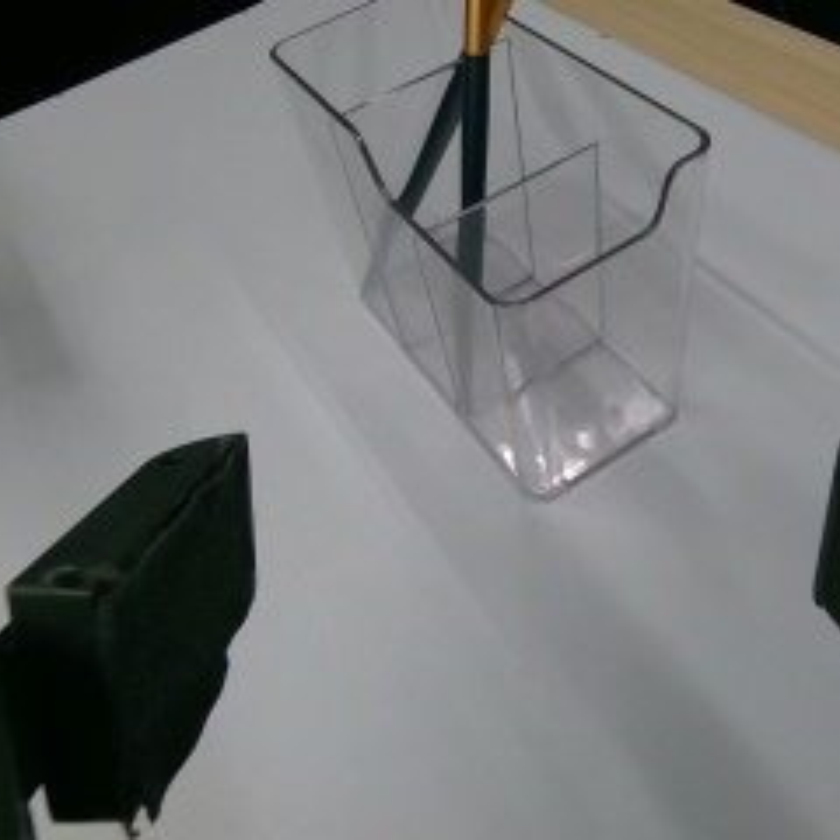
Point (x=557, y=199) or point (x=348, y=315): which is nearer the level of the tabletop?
It's point (x=348, y=315).
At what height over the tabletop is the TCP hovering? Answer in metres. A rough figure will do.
The drop is 0.11 m.
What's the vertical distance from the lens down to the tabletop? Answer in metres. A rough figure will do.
The camera is at 0.21 m.
